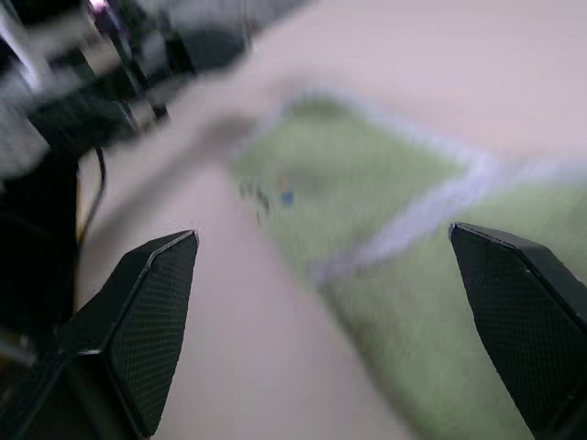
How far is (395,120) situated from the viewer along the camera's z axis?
9.73 inches

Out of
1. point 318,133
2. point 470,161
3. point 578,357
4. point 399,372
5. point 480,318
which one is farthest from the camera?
point 318,133

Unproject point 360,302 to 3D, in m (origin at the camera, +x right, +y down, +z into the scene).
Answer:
(0.033, 0.038, 0.166)

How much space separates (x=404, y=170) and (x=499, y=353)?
0.144 m

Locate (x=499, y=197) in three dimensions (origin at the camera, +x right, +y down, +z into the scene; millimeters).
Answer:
(98, -10, 166)

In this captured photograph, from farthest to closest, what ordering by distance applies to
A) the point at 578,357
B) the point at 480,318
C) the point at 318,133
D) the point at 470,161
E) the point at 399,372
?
the point at 318,133 > the point at 470,161 > the point at 399,372 > the point at 480,318 > the point at 578,357

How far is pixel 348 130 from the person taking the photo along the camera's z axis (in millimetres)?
262

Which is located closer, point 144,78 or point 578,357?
point 578,357

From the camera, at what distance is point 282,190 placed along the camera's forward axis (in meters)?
0.252

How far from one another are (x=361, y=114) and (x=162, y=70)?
0.143 meters

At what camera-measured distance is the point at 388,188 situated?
204mm

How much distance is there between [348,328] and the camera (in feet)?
0.531

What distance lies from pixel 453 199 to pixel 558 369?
0.414 feet

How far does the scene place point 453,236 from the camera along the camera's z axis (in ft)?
0.332

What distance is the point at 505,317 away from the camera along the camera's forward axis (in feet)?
0.247

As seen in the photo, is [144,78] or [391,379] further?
[144,78]

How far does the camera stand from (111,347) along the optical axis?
56 millimetres

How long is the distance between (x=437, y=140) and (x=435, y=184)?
0.133ft

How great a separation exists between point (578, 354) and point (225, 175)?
27.5 cm

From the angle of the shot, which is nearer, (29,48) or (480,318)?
(480,318)

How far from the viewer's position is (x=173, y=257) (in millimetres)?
83

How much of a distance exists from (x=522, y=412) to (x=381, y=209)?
0.133 metres

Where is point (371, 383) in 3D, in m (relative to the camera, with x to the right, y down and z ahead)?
(0.033, 0.065, 0.143)
